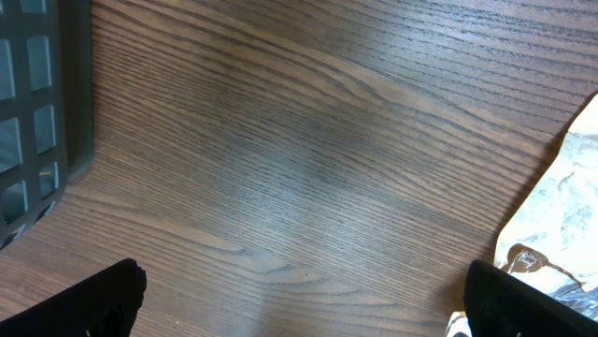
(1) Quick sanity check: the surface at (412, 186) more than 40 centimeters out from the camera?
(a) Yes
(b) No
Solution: b
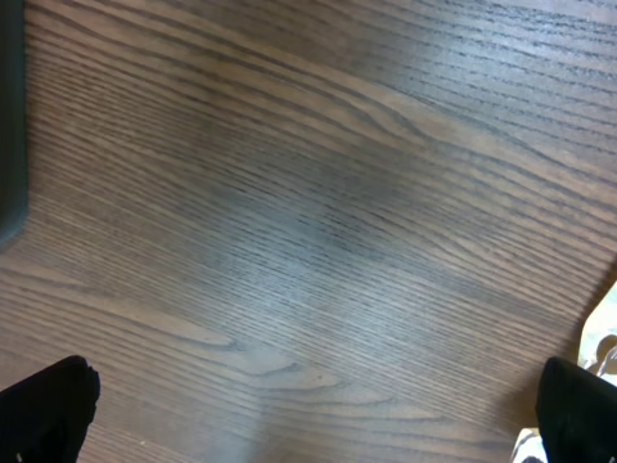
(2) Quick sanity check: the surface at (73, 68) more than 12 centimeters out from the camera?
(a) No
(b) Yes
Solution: b
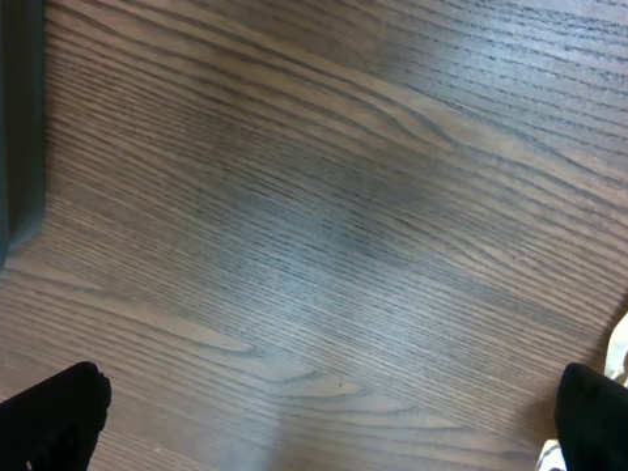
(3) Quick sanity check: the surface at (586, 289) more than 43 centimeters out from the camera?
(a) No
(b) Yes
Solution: a
